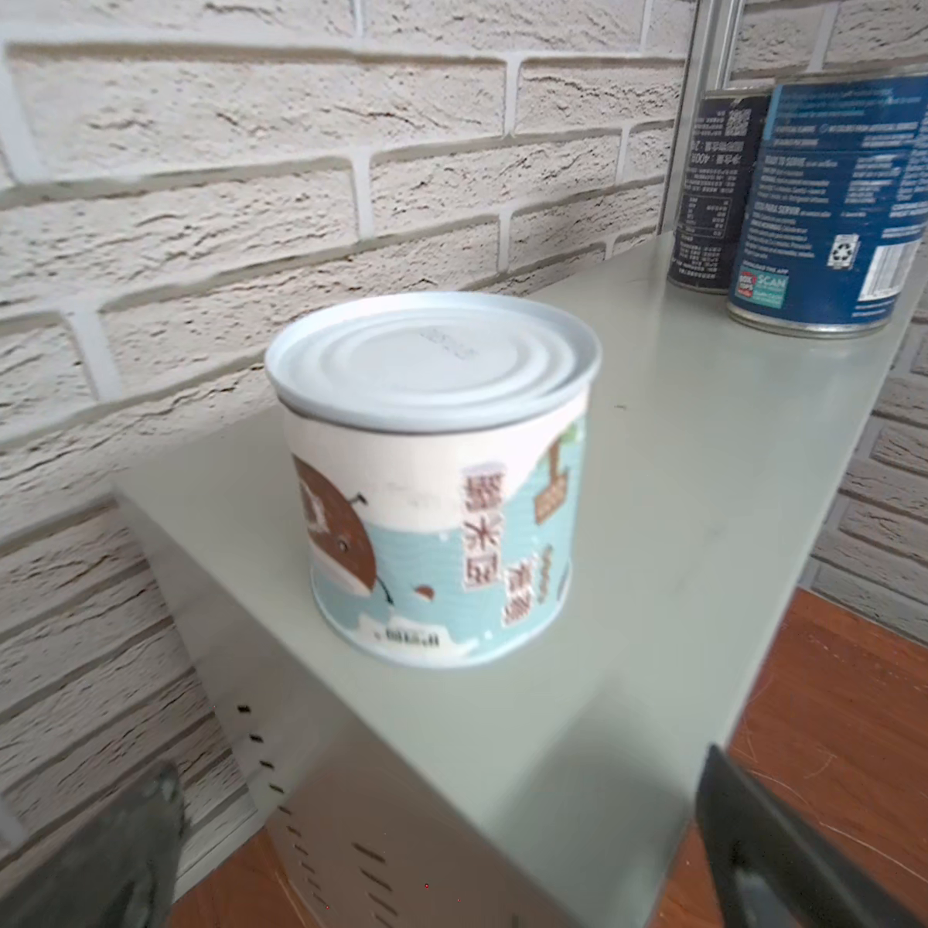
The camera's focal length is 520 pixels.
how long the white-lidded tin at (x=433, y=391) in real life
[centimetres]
approx. 9.5cm
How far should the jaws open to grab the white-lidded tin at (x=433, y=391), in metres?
approx. 0.061m
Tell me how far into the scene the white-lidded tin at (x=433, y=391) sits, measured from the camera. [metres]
approx. 0.105m
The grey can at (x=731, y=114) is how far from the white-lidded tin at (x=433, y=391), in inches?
approx. 13.1in
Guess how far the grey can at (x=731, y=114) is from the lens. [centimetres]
approx. 31.2cm
